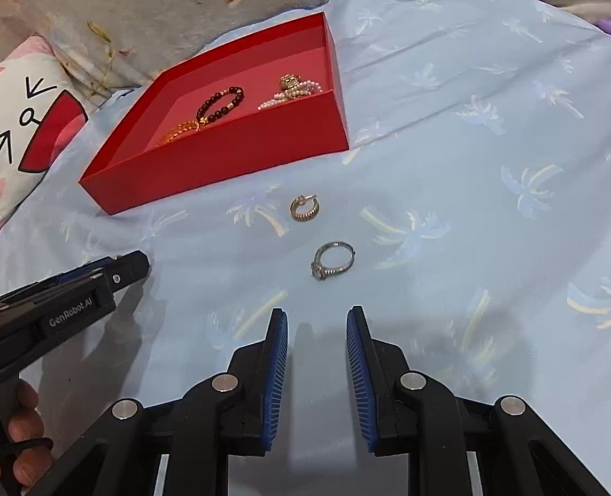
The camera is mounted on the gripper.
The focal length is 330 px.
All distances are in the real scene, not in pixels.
(1) Please give distance of point (271,459) from point (238,297).
Solution: 88 millimeters.
(2) Please give distance of point (496,265) from point (113,168).
Solution: 281 millimeters.
(3) Please give distance of point (436,416) from point (154,258).
Solution: 212 millimeters.
(4) How far does point (238,297) lie from the point of view of this shot?
Solution: 177 millimeters.
(5) Camera-to-point (113,168) range?
Solution: 238 millimeters.
(6) Distance of point (520,30) from the lens?
Solution: 272 millimeters.
(7) From this vantage point, how far off is point (496,265)?
Solution: 140 millimeters.
